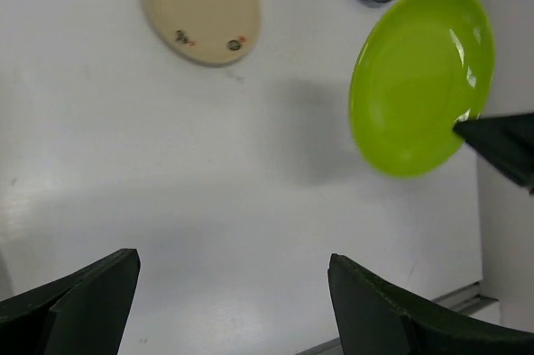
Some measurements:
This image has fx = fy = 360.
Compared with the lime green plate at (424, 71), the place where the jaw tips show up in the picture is lower.
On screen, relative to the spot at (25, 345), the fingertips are higher.
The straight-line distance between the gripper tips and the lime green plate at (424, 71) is 273 mm.
